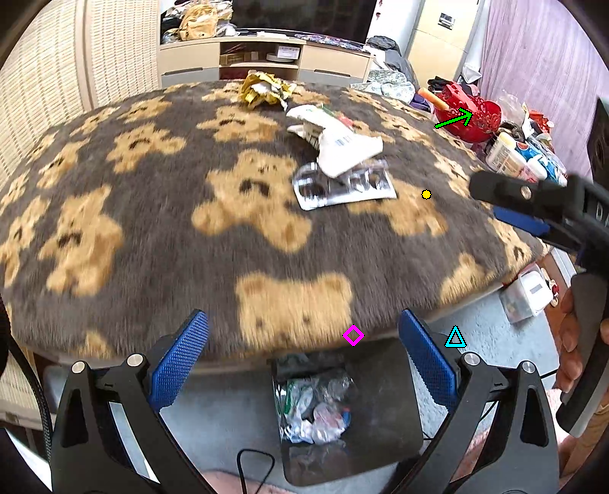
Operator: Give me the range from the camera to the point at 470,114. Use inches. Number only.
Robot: 15.9
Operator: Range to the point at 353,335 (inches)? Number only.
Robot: 6.1
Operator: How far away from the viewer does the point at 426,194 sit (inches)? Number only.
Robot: 9.8
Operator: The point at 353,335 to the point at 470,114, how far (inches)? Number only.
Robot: 23.3
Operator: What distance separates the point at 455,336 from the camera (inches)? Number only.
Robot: 22.2
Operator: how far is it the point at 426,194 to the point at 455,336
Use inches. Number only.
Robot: 21.9
